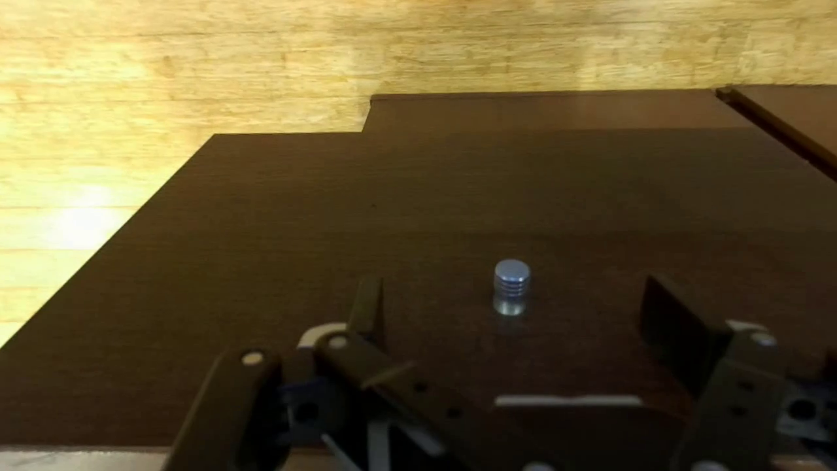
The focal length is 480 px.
### What's the small silvery knob's width, in centimetres? Just the number.
1.2

### Give me the depth of the small silvery knob. Answer in centimetres. Just the number.
16.6

### How much does the small silvery knob measure along its longest side, in centimetres? Just the number.
2.0

